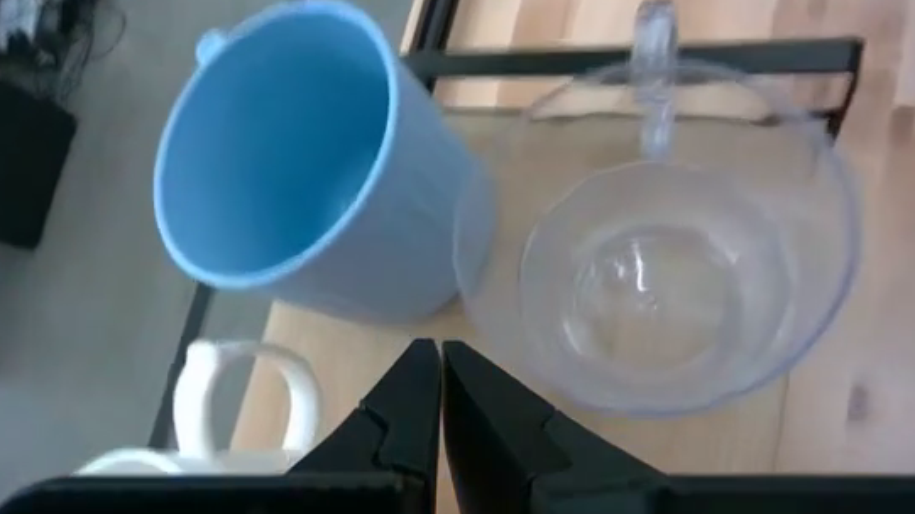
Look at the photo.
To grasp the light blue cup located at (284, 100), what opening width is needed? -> about 9.6 cm
